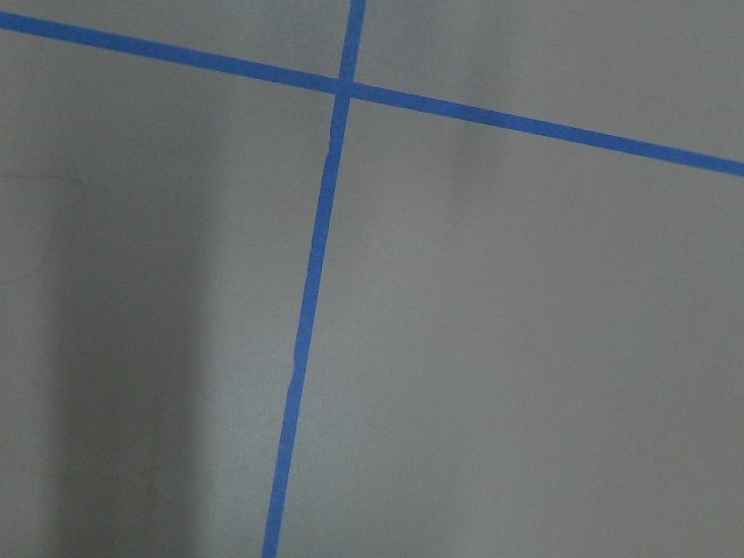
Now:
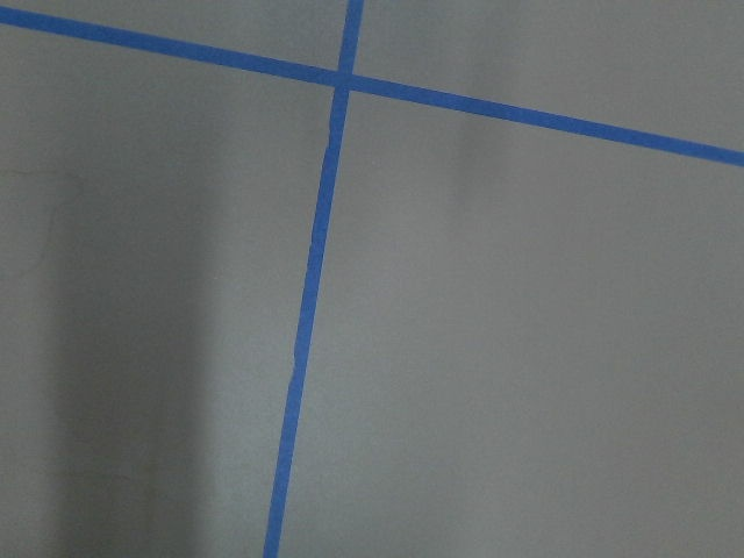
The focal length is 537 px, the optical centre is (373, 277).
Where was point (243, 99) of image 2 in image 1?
[245, 105]
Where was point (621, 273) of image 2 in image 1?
[617, 280]
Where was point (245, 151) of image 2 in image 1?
[247, 157]
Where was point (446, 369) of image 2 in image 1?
[444, 373]
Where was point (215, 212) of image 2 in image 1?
[216, 217]
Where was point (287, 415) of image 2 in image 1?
[286, 418]
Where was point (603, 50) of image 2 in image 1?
[601, 60]
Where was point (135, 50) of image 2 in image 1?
[138, 56]
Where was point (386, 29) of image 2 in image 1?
[387, 38]
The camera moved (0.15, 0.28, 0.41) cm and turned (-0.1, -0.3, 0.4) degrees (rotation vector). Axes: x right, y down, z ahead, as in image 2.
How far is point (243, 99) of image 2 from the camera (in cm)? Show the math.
In image 1: (245, 105)
Lens distortion: small
Without the rotation = (245, 105) rotated by (0.1, 0.3, -0.4) degrees = (247, 105)
Disparity in y = 105 - 99 = 6 px, too small to triangulate
Depth by eye ≈ 34.1 cm
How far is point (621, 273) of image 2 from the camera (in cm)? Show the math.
In image 1: (617, 280)
Lens distortion: small
Without the rotation = (617, 280) rotated by (0.1, 0.3, -0.4) degrees = (620, 277)
Disparity in y = 277 - 273 = 4 px, too small to triangulate
Depth by eye ≈ 38.5 cm
